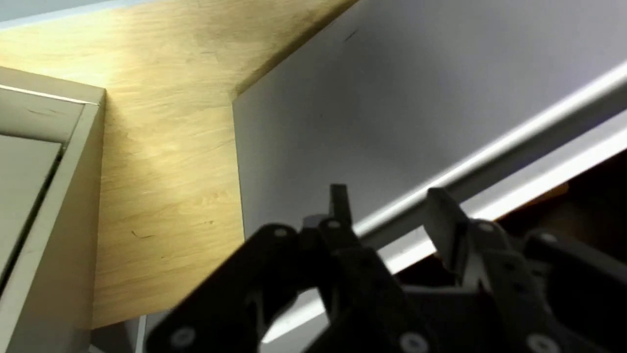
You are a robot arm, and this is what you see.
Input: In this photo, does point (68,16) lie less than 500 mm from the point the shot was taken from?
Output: Yes.
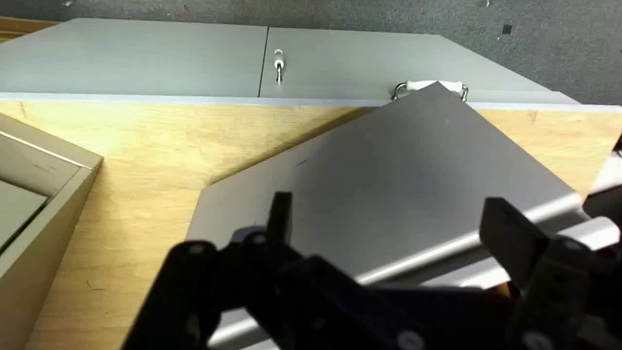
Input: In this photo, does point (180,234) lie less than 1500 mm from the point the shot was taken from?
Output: Yes.
